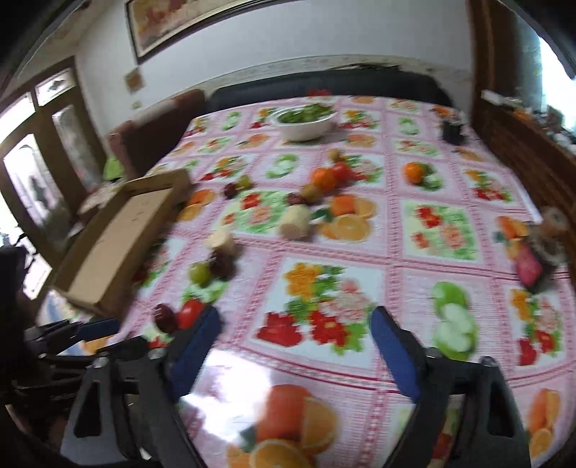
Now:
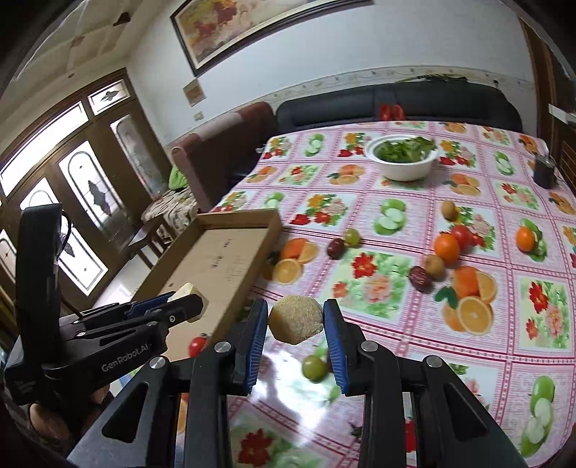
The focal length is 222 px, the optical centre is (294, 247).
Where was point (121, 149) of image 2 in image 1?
[60, 142]
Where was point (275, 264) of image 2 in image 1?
[181, 210]
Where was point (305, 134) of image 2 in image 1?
[225, 112]
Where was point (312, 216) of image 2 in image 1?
[217, 173]
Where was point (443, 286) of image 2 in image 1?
[320, 208]
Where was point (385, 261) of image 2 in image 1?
[270, 196]
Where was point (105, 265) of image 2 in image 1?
[48, 264]
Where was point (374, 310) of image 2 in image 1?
[254, 229]
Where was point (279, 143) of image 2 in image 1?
[201, 122]
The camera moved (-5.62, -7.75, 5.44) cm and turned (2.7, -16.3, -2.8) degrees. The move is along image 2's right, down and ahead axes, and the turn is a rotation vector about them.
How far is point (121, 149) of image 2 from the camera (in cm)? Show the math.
In image 1: (60, 142)
Lens distortion: too large to triangulate
Depth by eye ≈ 213.6 cm
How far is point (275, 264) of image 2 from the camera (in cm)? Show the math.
In image 1: (181, 210)
Lens distortion: too large to triangulate
Depth by eye ≈ 32.3 cm
